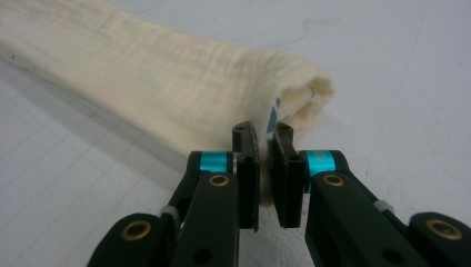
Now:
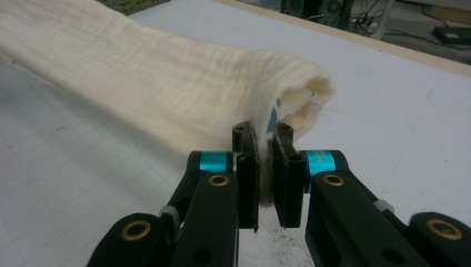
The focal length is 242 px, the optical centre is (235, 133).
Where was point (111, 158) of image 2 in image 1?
[39, 110]
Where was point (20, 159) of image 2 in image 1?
out of view
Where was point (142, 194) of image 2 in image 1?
[82, 149]
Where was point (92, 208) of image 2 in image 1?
[15, 175]
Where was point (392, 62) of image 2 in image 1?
out of view
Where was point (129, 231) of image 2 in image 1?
on the gripper
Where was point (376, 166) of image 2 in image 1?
[375, 82]
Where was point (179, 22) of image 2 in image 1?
out of view
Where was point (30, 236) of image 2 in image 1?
out of view
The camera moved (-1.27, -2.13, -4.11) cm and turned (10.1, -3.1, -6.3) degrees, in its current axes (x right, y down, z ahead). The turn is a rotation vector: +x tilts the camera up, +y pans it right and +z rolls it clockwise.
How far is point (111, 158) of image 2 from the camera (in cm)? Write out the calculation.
Match in image 1: (39, 110)
Lens distortion: small
With the camera's turn undone = (39, 110) rotated by (-10.1, 3.1, 6.3) degrees = (62, 133)
Shift in x = 62 − 111 = -49 px
Pixels from centre = 62 − 235 = -173 px
Depth = (focal length × move right − pixels from centre × move ahead) ÷ shift = (242 × (-1.27) − (-173) × (-4.11)) ÷ (-49) = (-307.34 − 711.03) ÷ (-49) = -1018.37 ÷ (-49) = 20.8 cm
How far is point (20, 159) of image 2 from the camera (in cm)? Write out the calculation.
Match in image 1: out of view, so can't triangulate
Estimated depth ≈ 20.6 cm
